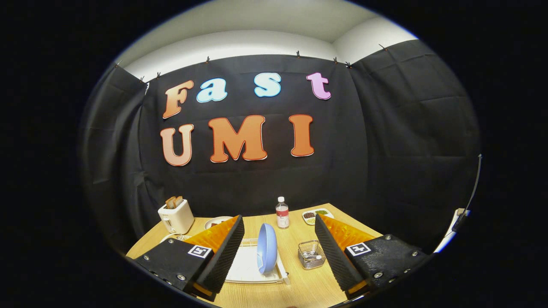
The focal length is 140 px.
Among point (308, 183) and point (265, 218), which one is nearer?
point (265, 218)

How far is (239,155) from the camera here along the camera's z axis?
31.59 inches

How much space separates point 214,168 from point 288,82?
820mm

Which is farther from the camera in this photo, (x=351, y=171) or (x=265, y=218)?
(x=351, y=171)

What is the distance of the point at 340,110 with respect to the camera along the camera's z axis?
35.78 inches

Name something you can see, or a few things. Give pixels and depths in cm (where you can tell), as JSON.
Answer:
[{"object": "small wire basket", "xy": [311, 254]}, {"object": "clear bottle", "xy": [281, 213]}, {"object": "white toaster", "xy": [176, 216], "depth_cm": 45.7}, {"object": "wooden table", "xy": [299, 287]}, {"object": "light blue plate", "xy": [267, 248]}, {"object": "small white dish", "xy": [216, 221]}]

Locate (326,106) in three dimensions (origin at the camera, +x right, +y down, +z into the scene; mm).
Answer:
(348, -437, 890)

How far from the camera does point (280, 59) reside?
0.81 meters

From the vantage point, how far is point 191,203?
2.500ft

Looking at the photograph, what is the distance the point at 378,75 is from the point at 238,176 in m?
1.34

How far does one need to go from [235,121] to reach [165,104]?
593 millimetres

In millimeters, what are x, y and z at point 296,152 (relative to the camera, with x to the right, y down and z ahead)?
(115, -49, 862)

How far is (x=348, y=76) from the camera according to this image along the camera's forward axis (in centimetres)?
89.9

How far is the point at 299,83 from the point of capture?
0.85 m

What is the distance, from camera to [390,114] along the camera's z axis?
67.6 cm

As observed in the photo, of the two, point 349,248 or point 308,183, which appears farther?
point 308,183

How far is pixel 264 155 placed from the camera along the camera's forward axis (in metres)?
0.83

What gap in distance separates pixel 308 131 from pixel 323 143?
14.3cm
